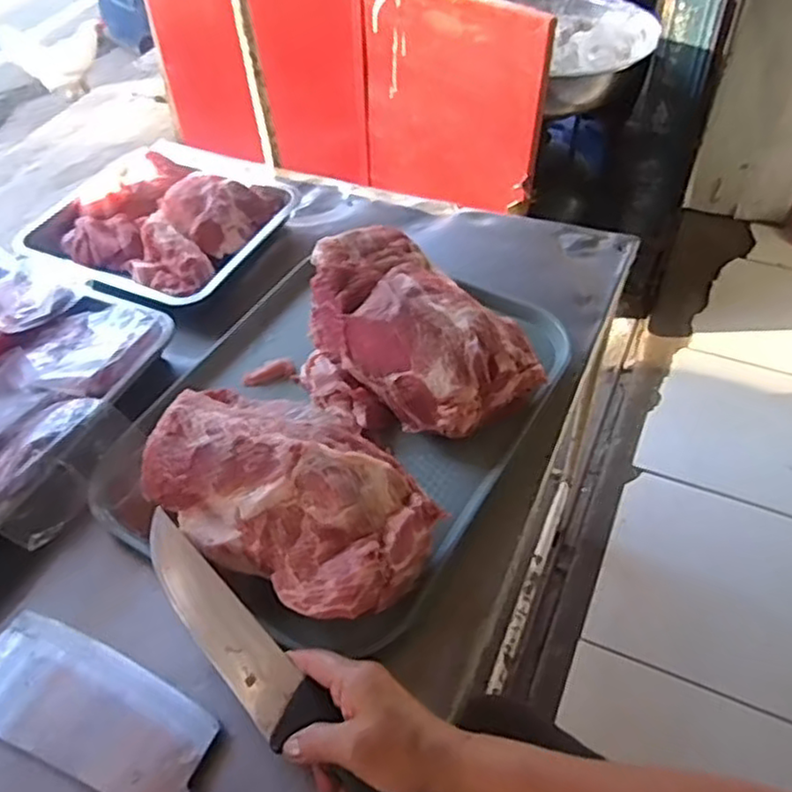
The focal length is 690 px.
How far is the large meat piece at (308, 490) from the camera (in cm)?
58.2
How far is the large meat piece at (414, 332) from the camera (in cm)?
69.3
